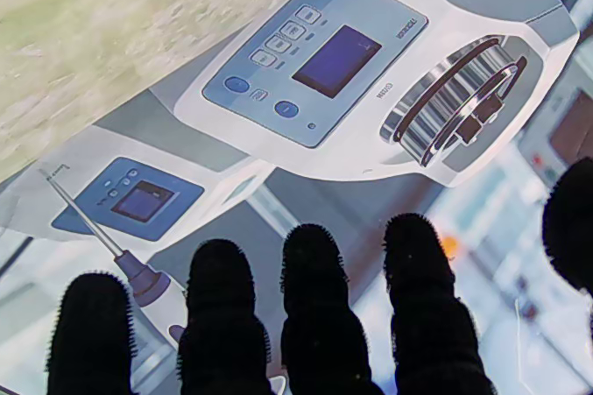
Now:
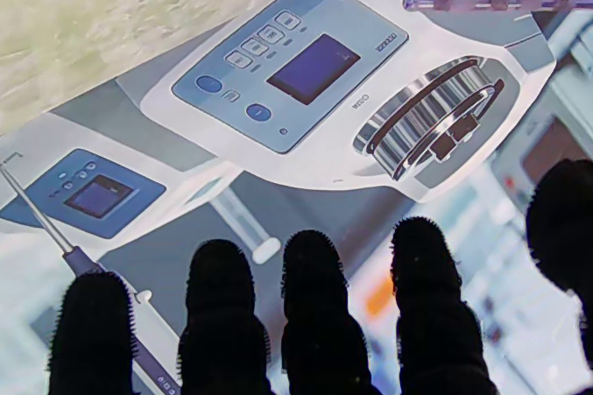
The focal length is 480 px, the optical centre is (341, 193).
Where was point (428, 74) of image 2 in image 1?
[450, 57]
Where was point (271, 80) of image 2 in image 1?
[296, 76]
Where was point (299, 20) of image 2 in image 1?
[319, 14]
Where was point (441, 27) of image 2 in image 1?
[461, 8]
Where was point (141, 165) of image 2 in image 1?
[179, 168]
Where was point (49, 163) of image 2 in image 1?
[94, 172]
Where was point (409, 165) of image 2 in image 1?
[436, 151]
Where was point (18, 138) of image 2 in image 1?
[64, 151]
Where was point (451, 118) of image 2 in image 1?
[475, 100]
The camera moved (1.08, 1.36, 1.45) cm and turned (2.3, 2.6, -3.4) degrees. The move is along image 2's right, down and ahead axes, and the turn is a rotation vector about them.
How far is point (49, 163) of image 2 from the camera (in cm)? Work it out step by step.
Same point in image 1: (94, 172)
Lens distortion: small
With the camera's turn undone = (94, 172) rotated by (-2.3, -2.6, 3.4) degrees = (67, 175)
Parallax in x = 67 - 49 = 18 px
Pixels from centre = 67 - 341 = -274 px
Depth = (focal length * move right - pixels from centre * move ahead) / parallax = (480 * 1.08 - (-274) * 1.45) / 18 = (518.4 - (-397.3)) / 18 = 915.7 / 18 = 50.9 cm
